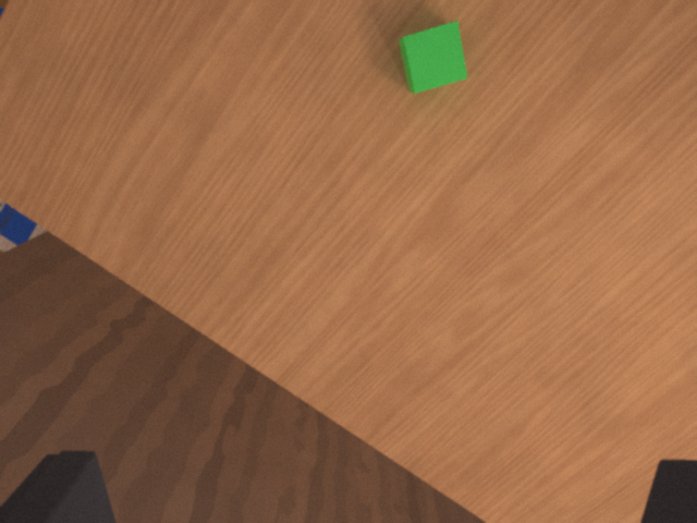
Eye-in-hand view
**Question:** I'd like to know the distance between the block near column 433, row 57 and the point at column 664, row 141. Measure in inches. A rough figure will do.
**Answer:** 8 inches.

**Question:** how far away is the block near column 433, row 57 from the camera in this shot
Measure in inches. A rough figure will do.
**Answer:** 12 inches.

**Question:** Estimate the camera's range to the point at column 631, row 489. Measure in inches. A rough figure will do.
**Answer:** 19 inches.

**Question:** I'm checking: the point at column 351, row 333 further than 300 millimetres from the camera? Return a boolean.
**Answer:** True

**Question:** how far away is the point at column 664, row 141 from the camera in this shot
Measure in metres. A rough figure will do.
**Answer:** 0.35 metres.

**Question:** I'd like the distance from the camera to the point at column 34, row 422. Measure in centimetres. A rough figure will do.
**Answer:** 49 centimetres.

